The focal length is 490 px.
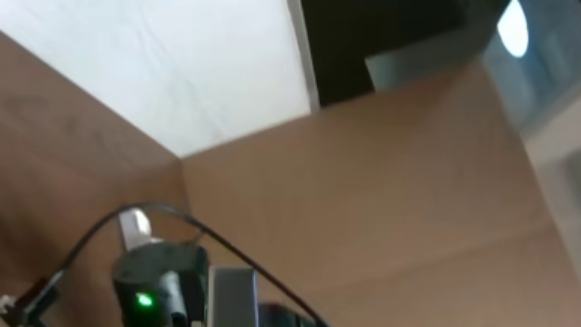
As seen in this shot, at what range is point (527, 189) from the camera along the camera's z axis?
1.104 metres

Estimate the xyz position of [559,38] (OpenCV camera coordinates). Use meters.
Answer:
(1.588, -0.745, 3.119)

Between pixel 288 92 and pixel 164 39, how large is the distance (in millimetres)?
383

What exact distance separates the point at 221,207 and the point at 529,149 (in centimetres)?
219.4

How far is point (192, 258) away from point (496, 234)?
2.971ft

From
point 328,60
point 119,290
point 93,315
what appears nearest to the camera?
point 119,290

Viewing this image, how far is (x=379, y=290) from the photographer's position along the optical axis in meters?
1.093

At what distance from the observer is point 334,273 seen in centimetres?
111.3

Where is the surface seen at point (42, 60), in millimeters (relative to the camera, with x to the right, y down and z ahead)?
(-363, -151, 682)

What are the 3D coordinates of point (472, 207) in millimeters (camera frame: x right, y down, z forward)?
(391, 98, 1109)

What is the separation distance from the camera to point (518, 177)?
3.647ft

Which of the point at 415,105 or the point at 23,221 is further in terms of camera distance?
the point at 415,105

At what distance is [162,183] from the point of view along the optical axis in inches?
41.97

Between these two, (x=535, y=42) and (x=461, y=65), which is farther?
(x=535, y=42)

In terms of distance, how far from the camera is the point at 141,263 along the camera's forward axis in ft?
1.137

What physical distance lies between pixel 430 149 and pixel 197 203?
0.563 meters

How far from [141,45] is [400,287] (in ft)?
2.424

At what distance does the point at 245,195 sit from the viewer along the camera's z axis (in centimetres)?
118.3

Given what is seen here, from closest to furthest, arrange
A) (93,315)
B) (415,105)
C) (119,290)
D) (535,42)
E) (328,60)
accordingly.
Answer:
(119,290)
(93,315)
(328,60)
(415,105)
(535,42)

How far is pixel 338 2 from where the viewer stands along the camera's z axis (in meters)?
0.847

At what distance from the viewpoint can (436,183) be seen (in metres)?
1.131

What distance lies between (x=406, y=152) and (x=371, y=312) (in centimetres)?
36.9

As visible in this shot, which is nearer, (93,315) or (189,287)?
(189,287)
